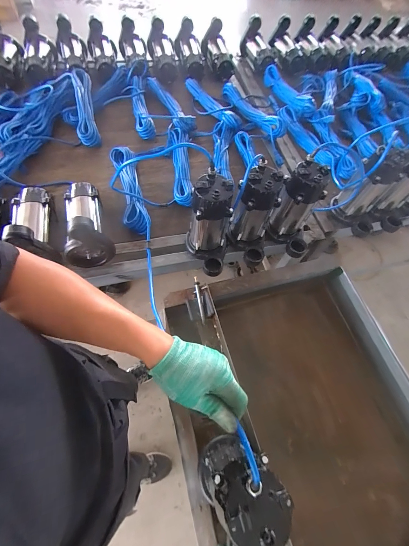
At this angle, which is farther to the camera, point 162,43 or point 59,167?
point 162,43

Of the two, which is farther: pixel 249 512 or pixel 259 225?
pixel 259 225

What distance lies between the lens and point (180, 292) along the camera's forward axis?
0.672 metres

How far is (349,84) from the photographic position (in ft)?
3.699

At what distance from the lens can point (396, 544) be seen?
56.6cm

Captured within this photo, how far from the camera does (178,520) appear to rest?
1015 mm

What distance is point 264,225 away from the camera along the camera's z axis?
69.5 cm

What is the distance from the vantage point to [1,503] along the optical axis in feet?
0.625

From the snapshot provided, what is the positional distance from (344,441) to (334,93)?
132.2 centimetres

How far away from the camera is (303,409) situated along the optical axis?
72.6 cm

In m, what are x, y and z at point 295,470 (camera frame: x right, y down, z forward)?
(0.245, 0.534, 0.678)

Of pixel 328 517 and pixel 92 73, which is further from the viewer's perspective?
pixel 92 73

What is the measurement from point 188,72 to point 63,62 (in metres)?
0.526

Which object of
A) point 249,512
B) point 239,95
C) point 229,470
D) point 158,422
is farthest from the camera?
point 158,422

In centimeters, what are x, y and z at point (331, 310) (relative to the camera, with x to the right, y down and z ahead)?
(38.6, 11.5, 76.1)

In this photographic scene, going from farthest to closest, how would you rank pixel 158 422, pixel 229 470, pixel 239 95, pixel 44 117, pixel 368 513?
pixel 158 422 > pixel 239 95 > pixel 44 117 > pixel 368 513 > pixel 229 470

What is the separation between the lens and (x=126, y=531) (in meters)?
1.029

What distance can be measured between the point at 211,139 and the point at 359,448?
41.79 inches

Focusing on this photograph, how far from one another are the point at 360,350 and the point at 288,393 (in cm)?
24.1

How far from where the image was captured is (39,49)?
1068 millimetres

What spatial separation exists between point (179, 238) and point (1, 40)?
3.912 feet

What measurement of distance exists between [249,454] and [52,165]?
1063 millimetres

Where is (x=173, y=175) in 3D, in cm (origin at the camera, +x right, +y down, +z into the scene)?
(-10.6, -33.8, 86.7)
